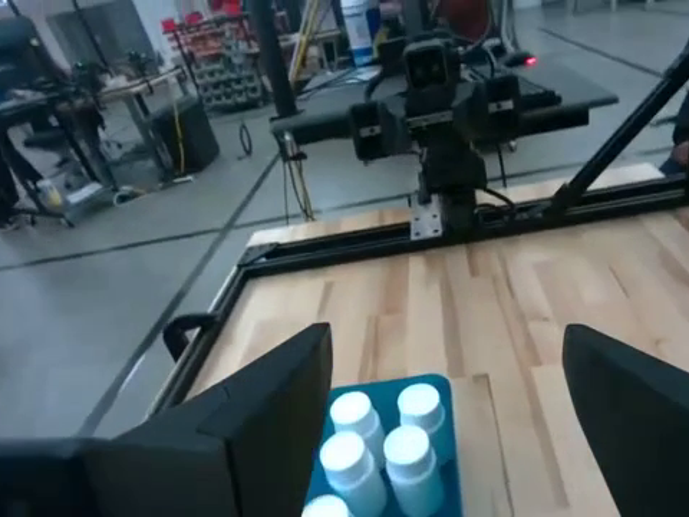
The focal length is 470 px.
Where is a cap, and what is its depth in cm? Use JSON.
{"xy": [408, 453], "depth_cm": 34.5}
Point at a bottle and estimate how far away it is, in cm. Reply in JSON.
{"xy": [348, 460], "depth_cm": 35.2}
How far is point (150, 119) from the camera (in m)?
3.63
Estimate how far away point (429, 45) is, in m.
0.49
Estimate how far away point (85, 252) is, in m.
3.08
